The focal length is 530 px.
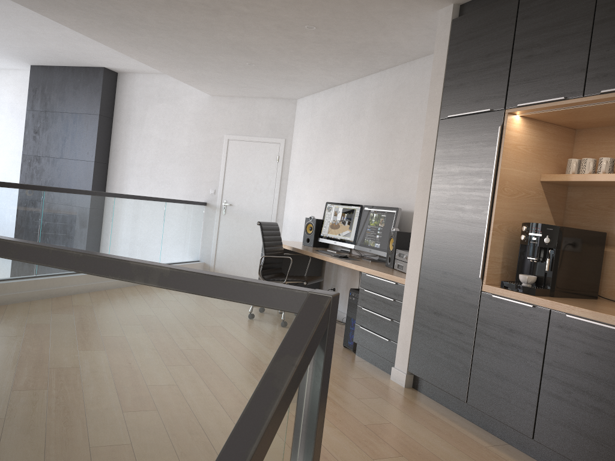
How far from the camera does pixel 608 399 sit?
2.43m

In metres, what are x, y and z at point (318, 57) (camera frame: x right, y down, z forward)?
(0.11, -1.74, 5.37)

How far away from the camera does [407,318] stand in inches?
150

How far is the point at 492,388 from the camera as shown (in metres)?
3.05

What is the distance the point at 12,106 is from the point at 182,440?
9.81 m

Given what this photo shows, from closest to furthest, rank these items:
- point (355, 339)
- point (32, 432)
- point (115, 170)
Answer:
point (32, 432) → point (355, 339) → point (115, 170)

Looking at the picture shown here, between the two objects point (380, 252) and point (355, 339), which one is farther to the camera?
point (380, 252)

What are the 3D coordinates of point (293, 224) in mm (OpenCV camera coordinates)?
(-193, -78, 7267)

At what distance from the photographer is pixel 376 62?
5.27 meters

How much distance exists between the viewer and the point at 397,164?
5.15m

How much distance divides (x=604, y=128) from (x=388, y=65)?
254 cm

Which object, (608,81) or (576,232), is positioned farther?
(576,232)

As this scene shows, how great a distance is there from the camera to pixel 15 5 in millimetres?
5787

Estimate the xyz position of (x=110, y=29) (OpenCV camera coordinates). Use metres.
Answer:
(-1.94, -1.97, 5.24)

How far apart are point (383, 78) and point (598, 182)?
2964 mm

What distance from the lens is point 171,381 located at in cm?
123

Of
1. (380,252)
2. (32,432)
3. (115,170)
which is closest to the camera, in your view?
(32,432)

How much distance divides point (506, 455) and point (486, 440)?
7.3 inches

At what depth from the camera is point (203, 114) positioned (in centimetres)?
804

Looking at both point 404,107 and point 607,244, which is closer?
point 607,244

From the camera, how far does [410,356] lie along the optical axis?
376 cm

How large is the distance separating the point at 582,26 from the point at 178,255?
5.94m

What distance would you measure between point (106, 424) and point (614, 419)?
7.23 ft
